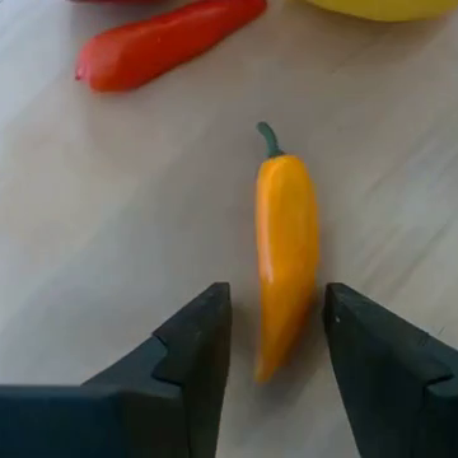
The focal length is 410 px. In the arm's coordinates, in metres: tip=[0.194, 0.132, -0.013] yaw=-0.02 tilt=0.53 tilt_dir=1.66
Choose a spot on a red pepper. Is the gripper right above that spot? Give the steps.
Red pepper: at (169, 43)
Going straight down, the gripper lands at: (283, 304)
Gap right in the picture ≈ -0.030 m
Gap up in the picture ≈ 0.070 m
Picture right, in the arm's axes = (cos(yaw), sin(yaw)) = (cos(-0.02), sin(-0.02)) = (1.000, -0.020)
Picture up, in the arm's axes = (-sin(yaw), cos(yaw)) = (0.020, 1.000)
Move = gap right · picture right + gap up · picture up = -0.030 · (1.000, -0.020) + 0.070 · (0.020, 1.000) = (-0.029, 0.071) m
Target = tip + move = (0.194, 0.132) + (-0.029, 0.071) = (0.165, 0.203) m
Distance to move = √((-0.029)² + 0.071²) = 0.077 m
Lined up (within 0.02 m)? 0.077 ≥ 0.02, so no
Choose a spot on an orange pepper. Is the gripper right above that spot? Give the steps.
Orange pepper: at (286, 242)
Going straight down, the gripper lands at: (283, 304)
Gap right in the picture ≈ 0.001 m
Gap up in the picture ≈ 0.015 m
Picture right, in the arm's axes = (cos(yaw), sin(yaw)) = (cos(-0.02), sin(-0.02)) = (1.000, -0.020)
Picture up, in the arm's axes = (-sin(yaw), cos(yaw)) = (0.020, 1.000)
Move = gap right · picture right + gap up · picture up = 0.001 · (1.000, -0.020) + 0.015 · (0.020, 1.000) = (0.001, 0.015) m
Target = tip + move = (0.194, 0.132) + (0.001, 0.015) = (0.195, 0.147) m
Distance to move = √(0.001² + 0.015²) = 0.015 m
Lined up (within 0.02 m)? 0.015 < 0.02, so yes
